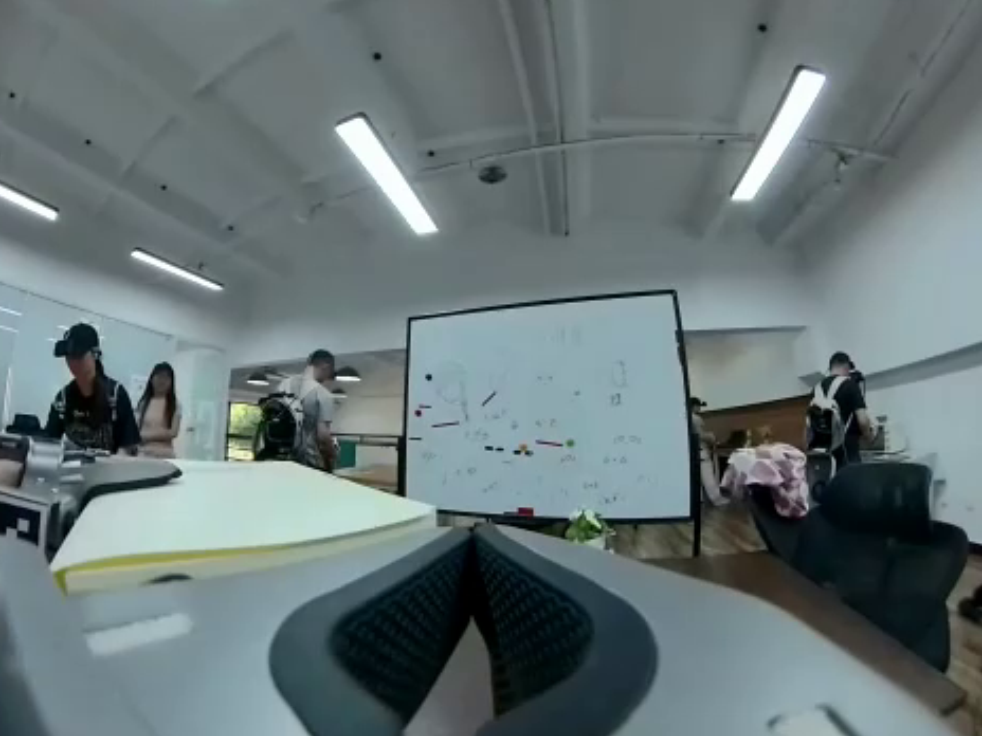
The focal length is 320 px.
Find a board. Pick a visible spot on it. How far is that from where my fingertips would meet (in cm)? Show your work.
Where the fingertips would meet: pixel (455, 523), depth ~ 10.7 cm
Board: pixel (540, 409), depth ~ 128.0 cm
Forward = object depth - fingertip depth = 128.0 - 10.7 = 117.3 cm
Right of the fingertips ~ 27.2 cm
Down from the fingertips ~ 9.4 cm
Distance = sqrt(forward**2 + right**2 + down**2) = sqrt(117.3**2 + 27.2**2 + 9.4**2) = 120.8 cm
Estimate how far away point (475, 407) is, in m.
1.370
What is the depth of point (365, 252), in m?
4.339
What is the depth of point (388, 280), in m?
4.147
